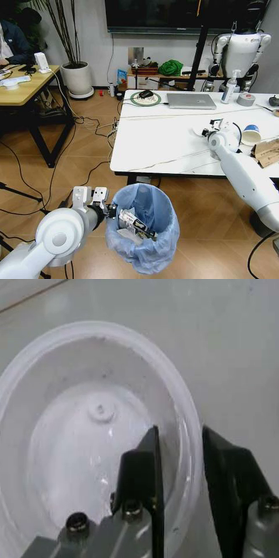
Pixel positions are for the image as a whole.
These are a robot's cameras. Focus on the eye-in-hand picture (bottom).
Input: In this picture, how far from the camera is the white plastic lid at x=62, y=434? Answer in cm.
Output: 16.1 centimeters
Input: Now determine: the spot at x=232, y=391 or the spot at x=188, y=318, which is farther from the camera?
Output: the spot at x=188, y=318
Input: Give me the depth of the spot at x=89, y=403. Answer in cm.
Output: 16.6 centimeters
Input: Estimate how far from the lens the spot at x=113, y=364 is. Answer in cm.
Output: 16.4 centimeters
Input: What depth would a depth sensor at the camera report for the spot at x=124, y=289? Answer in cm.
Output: 22.0 centimeters
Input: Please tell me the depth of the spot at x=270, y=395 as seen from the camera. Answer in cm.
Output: 13.9 centimeters
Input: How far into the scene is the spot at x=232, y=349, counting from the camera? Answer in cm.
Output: 16.2 centimeters
